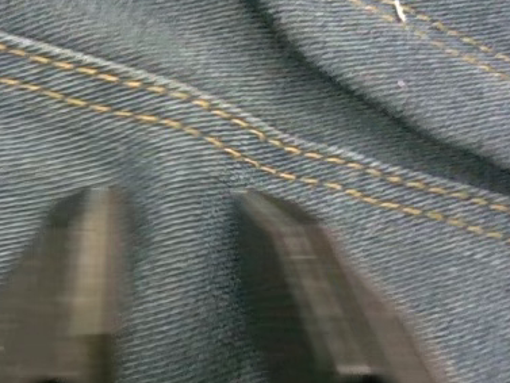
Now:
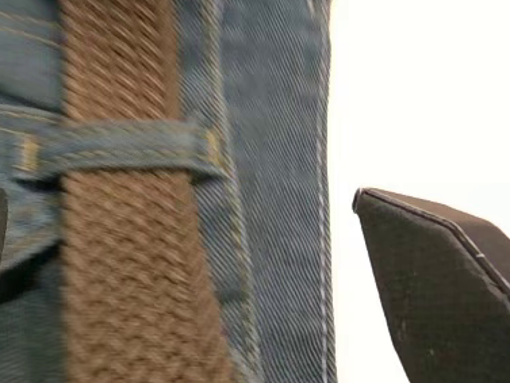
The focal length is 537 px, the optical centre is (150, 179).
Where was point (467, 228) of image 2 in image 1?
on the gripper
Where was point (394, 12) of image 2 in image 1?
out of view
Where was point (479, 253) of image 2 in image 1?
on the gripper
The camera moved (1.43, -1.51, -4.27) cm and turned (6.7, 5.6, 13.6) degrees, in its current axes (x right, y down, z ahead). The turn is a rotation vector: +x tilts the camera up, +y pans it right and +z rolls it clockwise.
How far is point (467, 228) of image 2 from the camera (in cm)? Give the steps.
In image 1: it moves with the camera, so can't triangulate
Depth ≈ 7.5 cm
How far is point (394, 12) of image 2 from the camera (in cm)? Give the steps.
In image 1: out of view, so can't triangulate
Depth ≈ 17.9 cm
